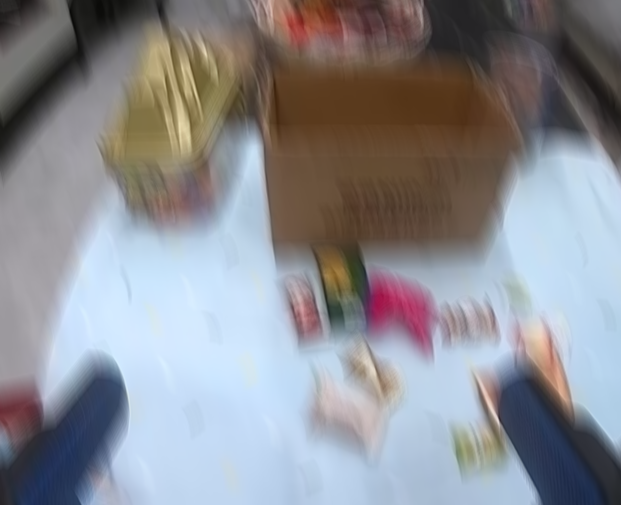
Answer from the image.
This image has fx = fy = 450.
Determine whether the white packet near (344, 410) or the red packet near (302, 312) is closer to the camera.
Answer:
the white packet
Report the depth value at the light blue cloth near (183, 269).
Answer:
47.2 centimeters
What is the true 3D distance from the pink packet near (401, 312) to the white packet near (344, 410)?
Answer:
10.5 centimeters
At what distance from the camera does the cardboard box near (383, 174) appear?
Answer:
39.1 centimeters
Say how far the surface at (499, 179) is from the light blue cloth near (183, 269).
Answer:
33.4 centimeters
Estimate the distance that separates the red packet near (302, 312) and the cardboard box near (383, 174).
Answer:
14.5 centimeters
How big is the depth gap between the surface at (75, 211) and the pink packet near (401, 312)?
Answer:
73.1 centimeters
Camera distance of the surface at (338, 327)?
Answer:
41.9 centimeters
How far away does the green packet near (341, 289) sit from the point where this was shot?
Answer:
43.8 centimeters
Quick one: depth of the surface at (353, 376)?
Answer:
39.4 centimeters
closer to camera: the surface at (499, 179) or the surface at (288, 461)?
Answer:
the surface at (288, 461)
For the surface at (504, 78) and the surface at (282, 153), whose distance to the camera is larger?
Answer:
the surface at (504, 78)
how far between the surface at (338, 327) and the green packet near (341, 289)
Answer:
3.9 centimeters
